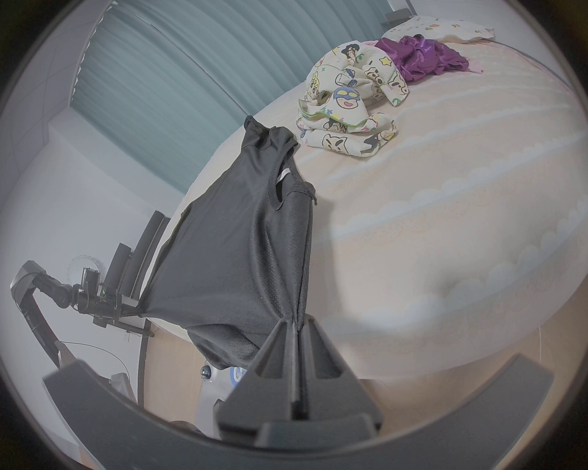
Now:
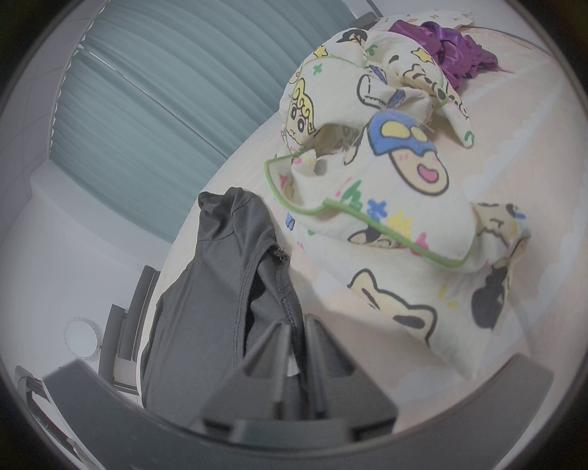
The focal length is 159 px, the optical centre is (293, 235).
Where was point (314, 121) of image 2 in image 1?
[319, 89]
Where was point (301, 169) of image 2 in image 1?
[310, 104]
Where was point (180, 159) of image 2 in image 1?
[205, 113]
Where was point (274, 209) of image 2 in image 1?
[294, 134]
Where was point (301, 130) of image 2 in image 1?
[313, 92]
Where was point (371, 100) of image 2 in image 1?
[339, 83]
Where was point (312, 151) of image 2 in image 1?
[316, 100]
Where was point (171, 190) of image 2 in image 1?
[191, 142]
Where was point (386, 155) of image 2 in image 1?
[335, 99]
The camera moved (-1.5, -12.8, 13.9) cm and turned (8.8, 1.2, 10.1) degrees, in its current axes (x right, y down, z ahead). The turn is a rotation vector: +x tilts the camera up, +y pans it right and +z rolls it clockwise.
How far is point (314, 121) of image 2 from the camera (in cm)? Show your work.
Match in image 1: (319, 89)
Lens distortion: too large to triangulate
Estimated depth ≈ 8.3 cm
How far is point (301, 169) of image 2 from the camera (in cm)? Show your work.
Match in image 1: (310, 104)
Lens distortion: too large to triangulate
Estimated depth ≈ 8.2 cm
